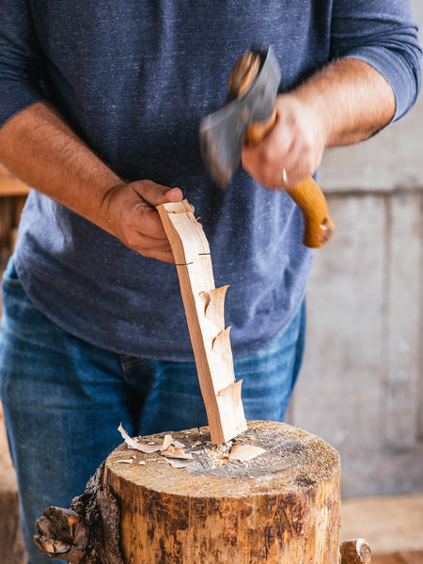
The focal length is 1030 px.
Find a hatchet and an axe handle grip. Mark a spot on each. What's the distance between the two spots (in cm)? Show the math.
Hatchet: at (252, 129), depth ≈ 119.7 cm
Axe handle grip: at (301, 194), depth ≈ 129.3 cm
Offset across the image ≈ 9.4 cm
Depth offset = 129.3 − 119.7 = 9.6 cm
Distance = √(offset across the image² + depth offset²) = √(9.4² + 9.6²) = 13.4 cm
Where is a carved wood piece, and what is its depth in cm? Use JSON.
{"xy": [204, 321], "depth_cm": 134.4}
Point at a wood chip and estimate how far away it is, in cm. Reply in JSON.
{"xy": [136, 444], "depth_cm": 134.3}
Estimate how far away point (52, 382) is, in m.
1.525
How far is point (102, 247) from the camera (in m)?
1.495
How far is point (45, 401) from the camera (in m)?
1.523
